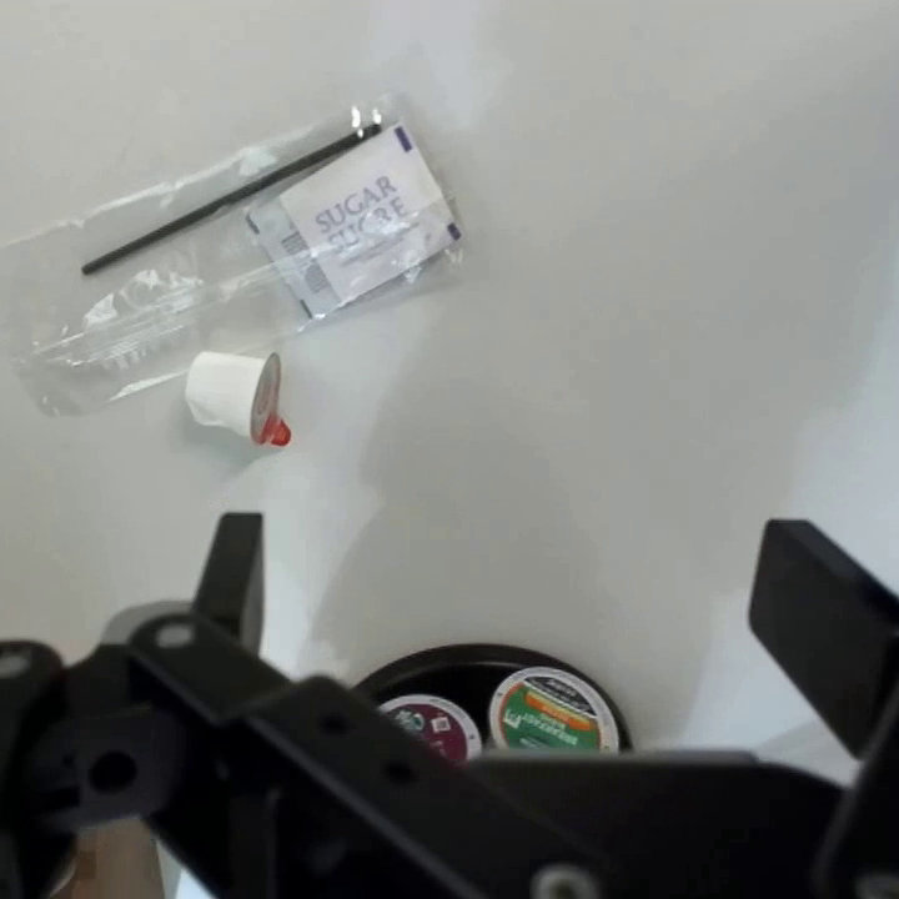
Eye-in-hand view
> Along the viewing direction, how far away is the small white creamer cup? [inches]
12.8 in.
